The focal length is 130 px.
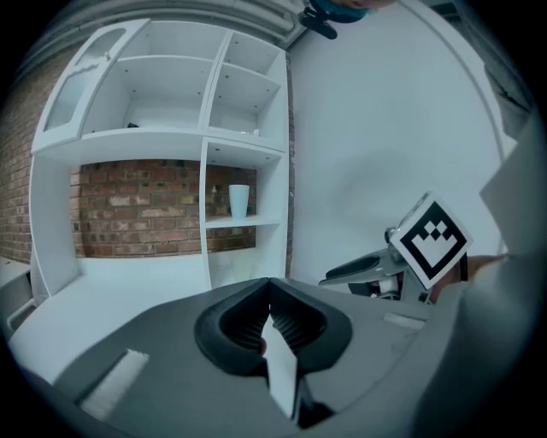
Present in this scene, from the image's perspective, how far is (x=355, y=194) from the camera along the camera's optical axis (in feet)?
1.93

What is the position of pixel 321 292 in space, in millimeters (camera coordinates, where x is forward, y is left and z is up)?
(76, -33, -50)

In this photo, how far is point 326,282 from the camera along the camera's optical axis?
0.17 meters

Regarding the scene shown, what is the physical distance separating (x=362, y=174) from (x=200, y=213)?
71.5 cm

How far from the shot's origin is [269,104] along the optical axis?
1.671ft

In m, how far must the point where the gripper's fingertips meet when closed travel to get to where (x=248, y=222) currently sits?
0.32

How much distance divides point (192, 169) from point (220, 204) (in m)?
0.23

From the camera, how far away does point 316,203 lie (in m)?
0.78

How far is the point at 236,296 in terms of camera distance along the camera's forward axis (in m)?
0.07

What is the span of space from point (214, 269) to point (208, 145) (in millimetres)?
505

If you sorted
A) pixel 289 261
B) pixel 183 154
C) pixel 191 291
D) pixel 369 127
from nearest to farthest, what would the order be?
pixel 191 291, pixel 183 154, pixel 369 127, pixel 289 261

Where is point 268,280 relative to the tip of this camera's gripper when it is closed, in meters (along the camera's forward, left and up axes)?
(-0.009, 0.011, 0.001)

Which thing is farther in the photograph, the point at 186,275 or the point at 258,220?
the point at 186,275

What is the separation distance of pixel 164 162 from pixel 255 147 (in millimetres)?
480

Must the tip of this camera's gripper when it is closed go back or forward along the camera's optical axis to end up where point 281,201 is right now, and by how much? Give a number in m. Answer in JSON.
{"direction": "forward", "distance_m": 0.374}

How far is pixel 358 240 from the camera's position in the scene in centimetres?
58.3

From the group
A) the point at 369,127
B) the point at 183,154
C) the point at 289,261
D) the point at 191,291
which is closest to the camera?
the point at 191,291

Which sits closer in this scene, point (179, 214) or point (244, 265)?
point (244, 265)

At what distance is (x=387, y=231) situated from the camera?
5.61 inches

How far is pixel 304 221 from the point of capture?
2.854 ft

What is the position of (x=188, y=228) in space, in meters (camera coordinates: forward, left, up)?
(0.586, 0.426, -0.057)

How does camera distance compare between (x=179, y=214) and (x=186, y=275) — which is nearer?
(x=186, y=275)

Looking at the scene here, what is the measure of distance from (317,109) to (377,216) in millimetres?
778

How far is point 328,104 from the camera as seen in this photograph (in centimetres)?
63.5

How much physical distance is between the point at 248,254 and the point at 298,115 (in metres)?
1.07

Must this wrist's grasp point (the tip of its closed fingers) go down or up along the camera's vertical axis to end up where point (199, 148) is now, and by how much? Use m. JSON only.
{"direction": "up", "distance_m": 0.298}

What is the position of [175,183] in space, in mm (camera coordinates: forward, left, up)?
(533, 473, 166)
